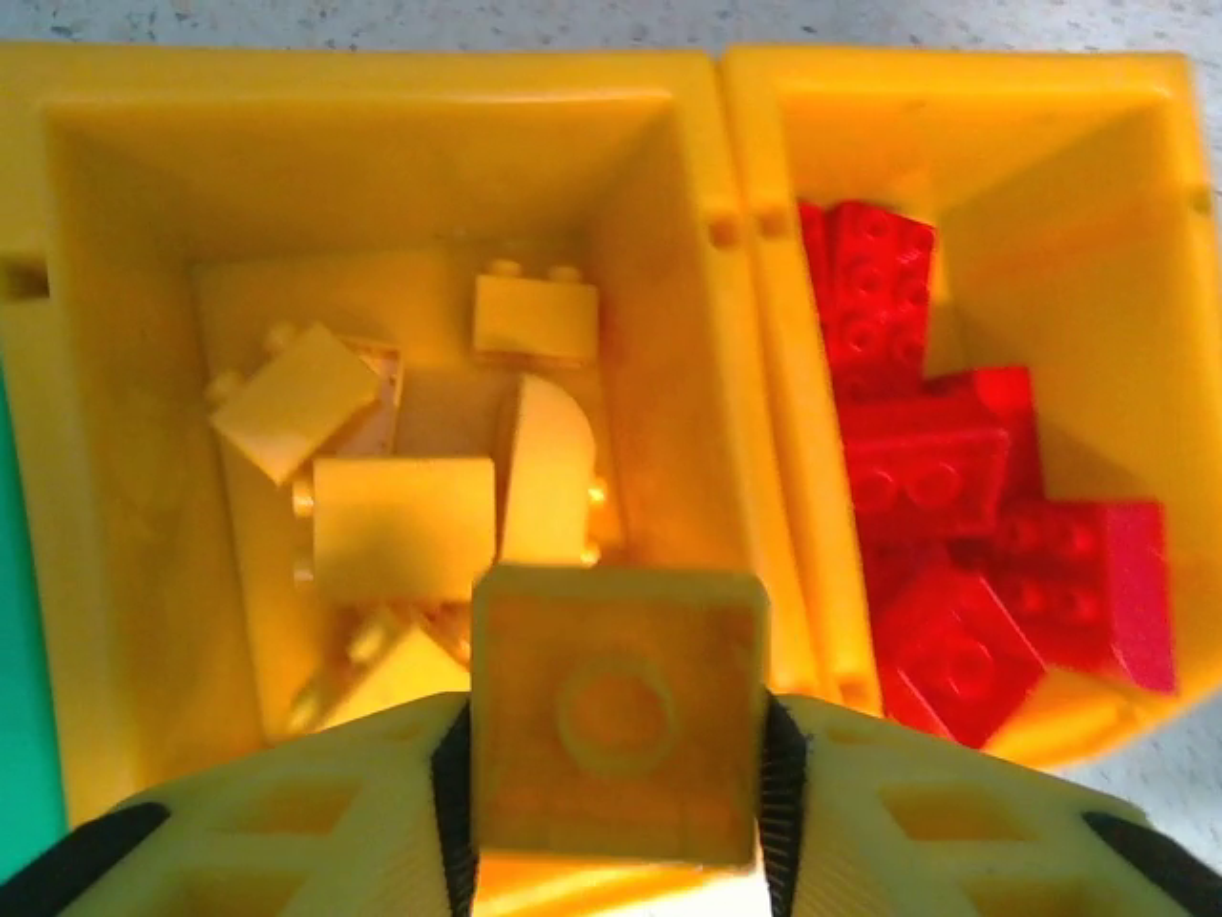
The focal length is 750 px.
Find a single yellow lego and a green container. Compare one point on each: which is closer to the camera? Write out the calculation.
Single yellow lego: pixel (617, 667), depth ≈ 7.9 cm
Green container: pixel (10, 667), depth ≈ 10.3 cm
Depths: 7.9 < 10.3
Closer: single yellow lego
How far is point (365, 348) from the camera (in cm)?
17.8
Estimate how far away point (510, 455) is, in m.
0.169
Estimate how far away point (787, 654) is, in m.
0.134
